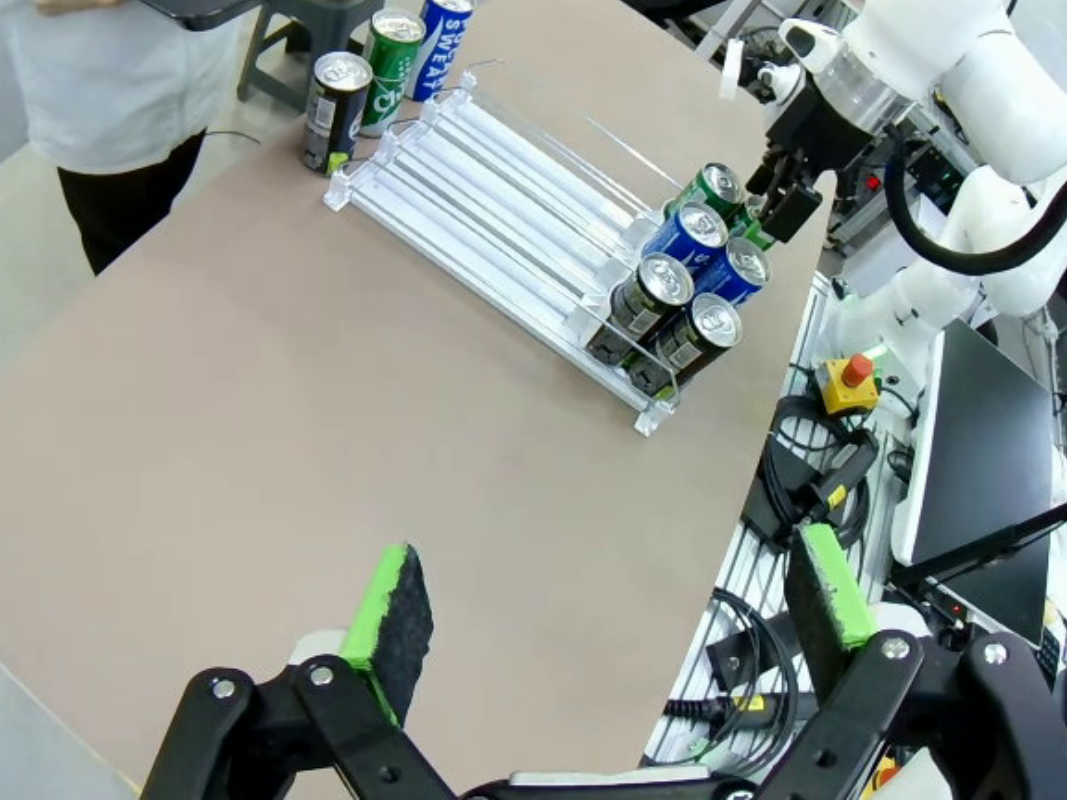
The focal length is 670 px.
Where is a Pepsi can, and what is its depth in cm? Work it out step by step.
Location: (693, 234)
Opposite edges: (666, 221), (711, 256)
Size in pixels = √((711 − 666)² + (256 − 221)²) = 57 px
Real size ≈ 5.1 cm
Distance = focal length × real size / size in pixels = 670 × 5.1 / 57 = 59.9 cm
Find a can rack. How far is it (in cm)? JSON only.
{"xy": [532, 226], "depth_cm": 67.9}
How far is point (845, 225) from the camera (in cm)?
243.8
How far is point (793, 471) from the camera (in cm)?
86.7
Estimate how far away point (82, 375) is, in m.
0.428
